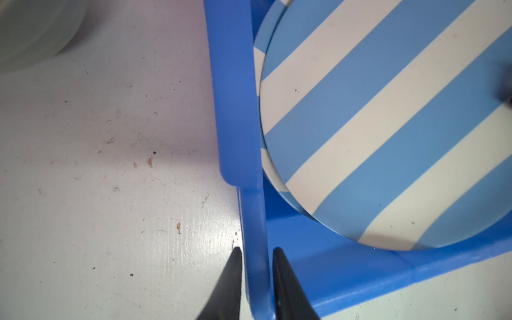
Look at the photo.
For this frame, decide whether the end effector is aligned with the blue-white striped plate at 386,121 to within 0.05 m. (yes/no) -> No.
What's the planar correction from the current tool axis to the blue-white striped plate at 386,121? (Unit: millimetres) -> Right: 89 mm, up: 53 mm.
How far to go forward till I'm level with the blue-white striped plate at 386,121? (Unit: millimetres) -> Approximately 56 mm.
